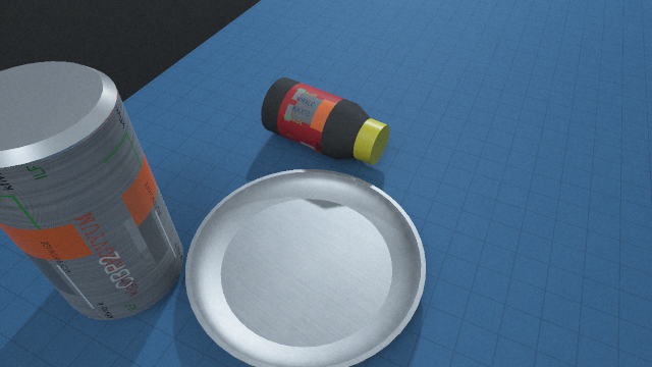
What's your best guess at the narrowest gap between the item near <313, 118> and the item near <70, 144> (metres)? 0.102 meters
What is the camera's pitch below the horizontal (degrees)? 47°
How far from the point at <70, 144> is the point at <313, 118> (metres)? 0.167 meters
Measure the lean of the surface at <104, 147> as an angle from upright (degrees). 0°
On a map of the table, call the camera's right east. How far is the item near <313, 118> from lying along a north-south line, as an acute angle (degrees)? 58°
